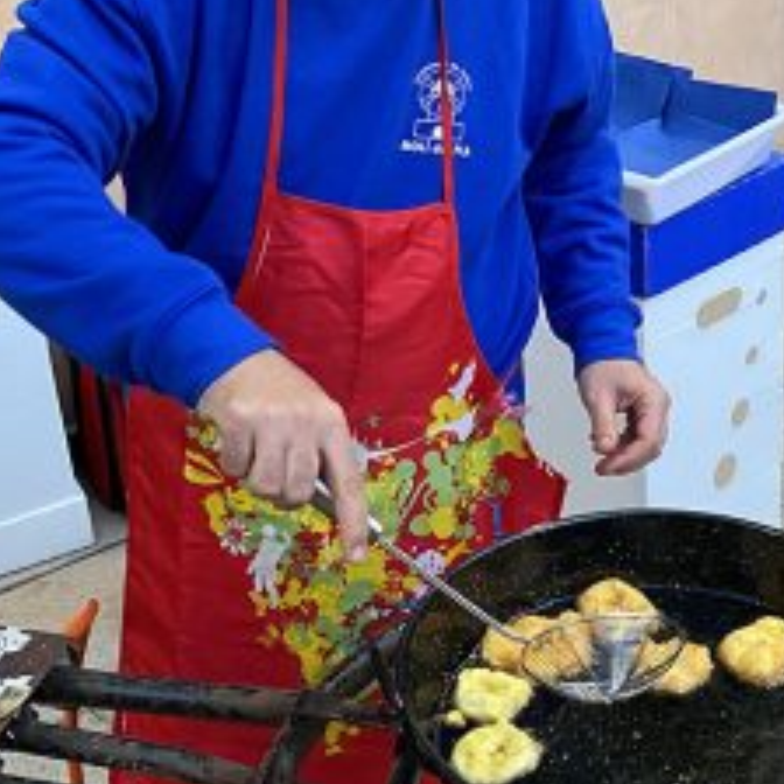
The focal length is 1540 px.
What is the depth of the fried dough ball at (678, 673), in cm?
154.1
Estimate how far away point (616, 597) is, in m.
1.622
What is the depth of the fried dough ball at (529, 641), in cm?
156.6
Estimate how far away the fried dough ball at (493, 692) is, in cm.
152.6
